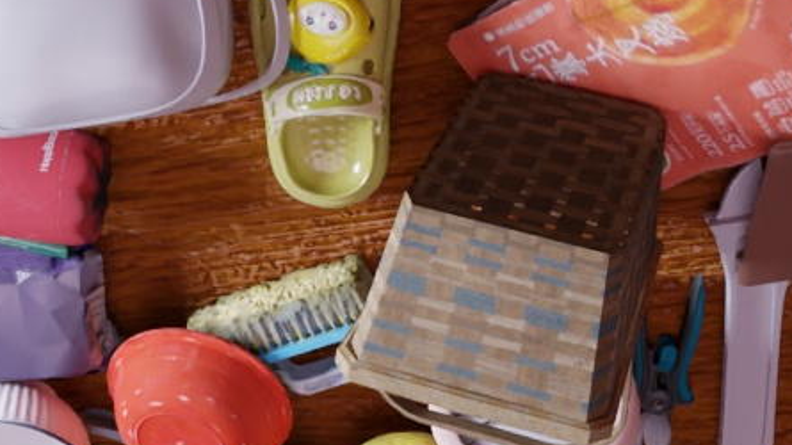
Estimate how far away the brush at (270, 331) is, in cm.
109.0
